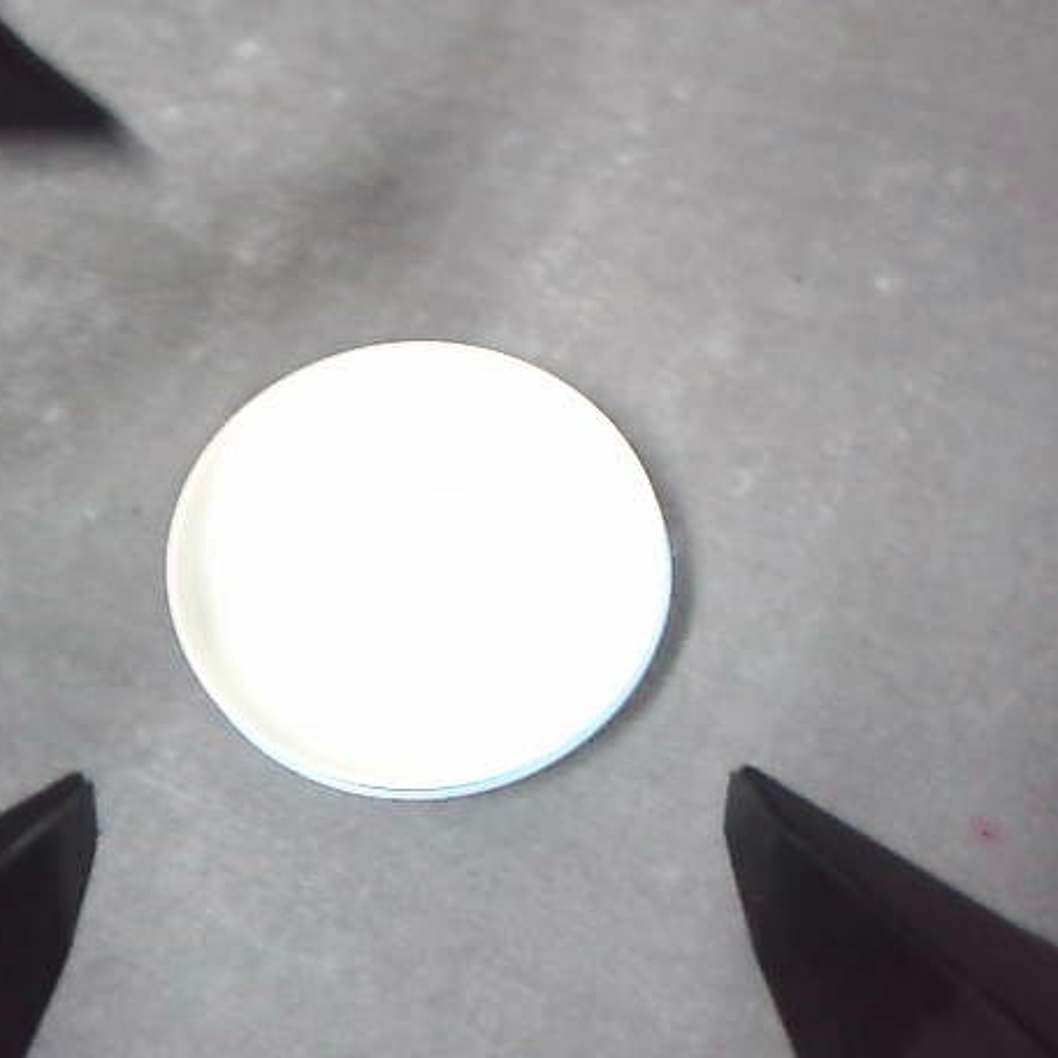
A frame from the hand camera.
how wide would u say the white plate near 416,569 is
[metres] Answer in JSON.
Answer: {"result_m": 0.204}
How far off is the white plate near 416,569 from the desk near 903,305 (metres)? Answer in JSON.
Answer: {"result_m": 0.268}
